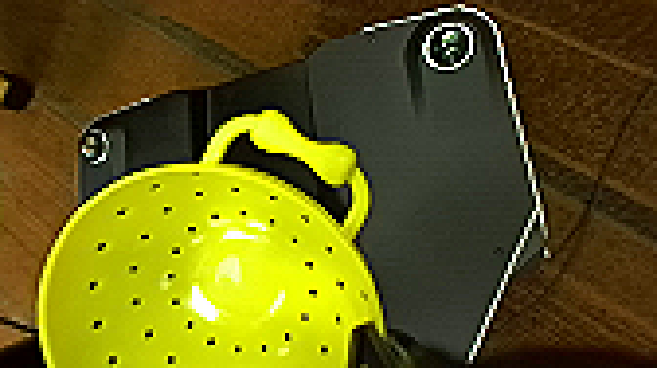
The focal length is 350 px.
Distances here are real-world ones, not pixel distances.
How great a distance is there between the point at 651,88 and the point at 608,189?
17.8 centimetres

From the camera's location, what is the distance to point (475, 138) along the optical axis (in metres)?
0.38

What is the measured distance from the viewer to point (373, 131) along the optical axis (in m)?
0.42

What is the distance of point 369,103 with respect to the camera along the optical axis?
1.400 ft

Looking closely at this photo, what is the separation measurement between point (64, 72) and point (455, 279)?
3.627ft

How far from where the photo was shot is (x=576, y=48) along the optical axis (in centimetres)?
60.6

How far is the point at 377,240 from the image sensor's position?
0.41m

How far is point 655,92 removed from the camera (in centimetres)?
57.3

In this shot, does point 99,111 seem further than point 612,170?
Yes

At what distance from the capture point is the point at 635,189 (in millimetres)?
568

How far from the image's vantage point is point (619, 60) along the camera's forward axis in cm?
58.9

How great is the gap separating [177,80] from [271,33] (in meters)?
0.26

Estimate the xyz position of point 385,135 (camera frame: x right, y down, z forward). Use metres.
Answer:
(0.068, -0.058, 0.419)

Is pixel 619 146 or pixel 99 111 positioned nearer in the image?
pixel 619 146

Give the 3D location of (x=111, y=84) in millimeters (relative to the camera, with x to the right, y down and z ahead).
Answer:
(-556, -257, 908)

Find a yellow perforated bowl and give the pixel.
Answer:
[209,283]

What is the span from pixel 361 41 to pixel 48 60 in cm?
98.7

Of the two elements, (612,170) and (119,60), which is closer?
(612,170)
